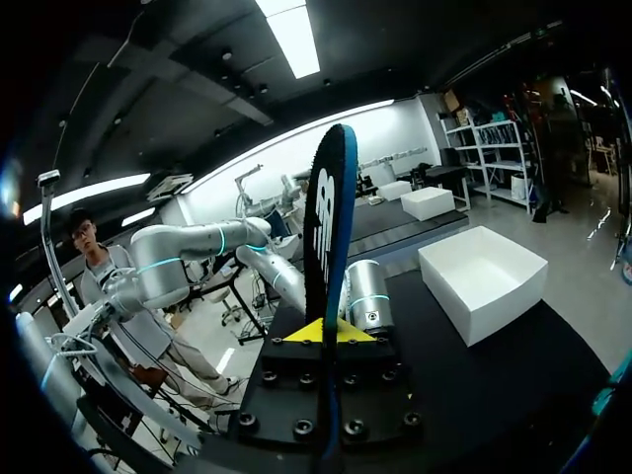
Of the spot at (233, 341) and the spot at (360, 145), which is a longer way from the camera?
The spot at (360, 145)

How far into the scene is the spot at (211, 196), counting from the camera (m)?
4.75 m

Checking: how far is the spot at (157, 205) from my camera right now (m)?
4.66 m

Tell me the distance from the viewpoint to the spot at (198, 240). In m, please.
0.46 m

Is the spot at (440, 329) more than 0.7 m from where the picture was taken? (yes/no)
No

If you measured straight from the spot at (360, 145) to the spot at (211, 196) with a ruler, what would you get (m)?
3.96 m

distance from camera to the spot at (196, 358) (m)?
1.08 m

